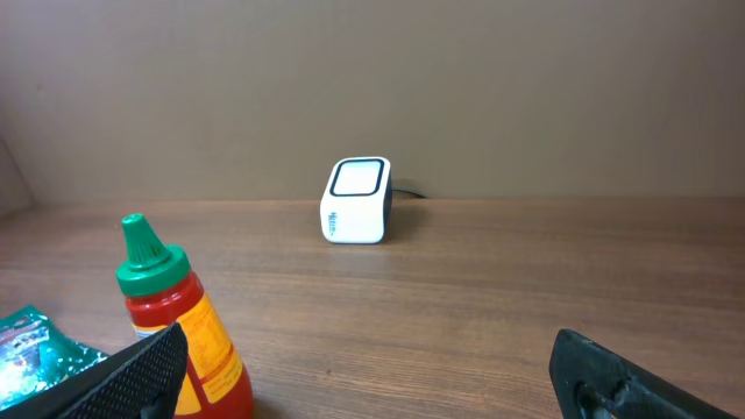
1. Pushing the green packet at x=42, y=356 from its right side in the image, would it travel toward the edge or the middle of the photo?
the edge
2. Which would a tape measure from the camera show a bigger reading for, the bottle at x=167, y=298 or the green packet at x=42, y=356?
the green packet
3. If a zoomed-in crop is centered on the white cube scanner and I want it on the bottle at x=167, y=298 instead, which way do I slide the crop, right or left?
left
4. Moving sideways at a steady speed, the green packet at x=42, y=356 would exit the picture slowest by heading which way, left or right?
right
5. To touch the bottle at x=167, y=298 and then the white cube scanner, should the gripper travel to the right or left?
right
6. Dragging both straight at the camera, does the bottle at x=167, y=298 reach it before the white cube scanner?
yes
